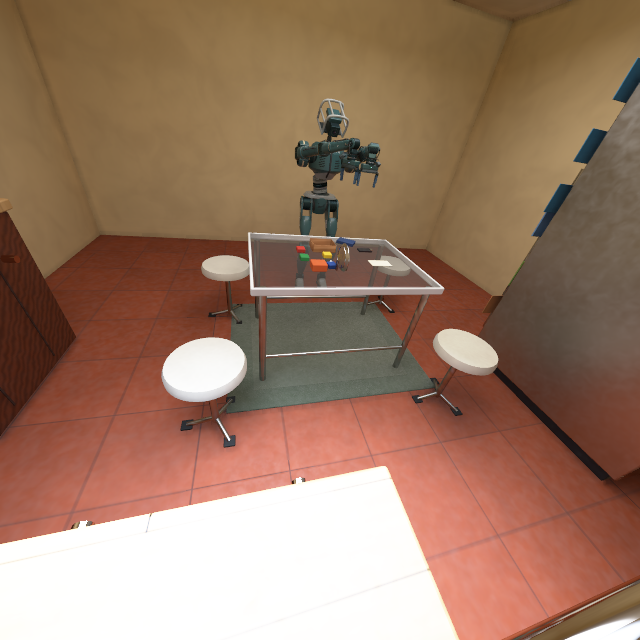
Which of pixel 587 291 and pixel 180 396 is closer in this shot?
pixel 180 396

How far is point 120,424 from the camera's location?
1368 millimetres

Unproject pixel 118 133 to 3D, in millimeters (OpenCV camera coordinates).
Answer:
(-2143, -1983, 2730)

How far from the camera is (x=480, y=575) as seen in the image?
106.3cm

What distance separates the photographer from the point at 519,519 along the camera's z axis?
1251mm

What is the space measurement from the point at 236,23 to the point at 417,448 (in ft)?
13.003

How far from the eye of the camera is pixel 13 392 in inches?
51.81

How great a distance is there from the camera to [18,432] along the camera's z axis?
127.1 cm

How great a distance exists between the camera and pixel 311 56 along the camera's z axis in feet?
8.931

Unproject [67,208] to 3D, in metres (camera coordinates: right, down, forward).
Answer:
(-2.616, -1.155, 2.660)

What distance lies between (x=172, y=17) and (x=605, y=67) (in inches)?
151.83

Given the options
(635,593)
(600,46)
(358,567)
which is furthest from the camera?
(600,46)

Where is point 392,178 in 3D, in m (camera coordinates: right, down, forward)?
(1.034, -2.018, 3.661)

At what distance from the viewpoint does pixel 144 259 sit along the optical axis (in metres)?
2.868

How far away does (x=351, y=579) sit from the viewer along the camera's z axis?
342mm

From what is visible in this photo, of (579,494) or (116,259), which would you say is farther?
(116,259)

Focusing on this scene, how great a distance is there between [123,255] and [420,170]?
399.6 centimetres

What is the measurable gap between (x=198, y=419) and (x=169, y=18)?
11.540ft

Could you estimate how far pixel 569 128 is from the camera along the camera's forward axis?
2.463 m

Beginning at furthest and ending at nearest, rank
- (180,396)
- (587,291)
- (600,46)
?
(600,46)
(587,291)
(180,396)

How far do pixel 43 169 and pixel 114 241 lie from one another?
34.84 inches

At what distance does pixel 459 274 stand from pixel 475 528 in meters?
3.305
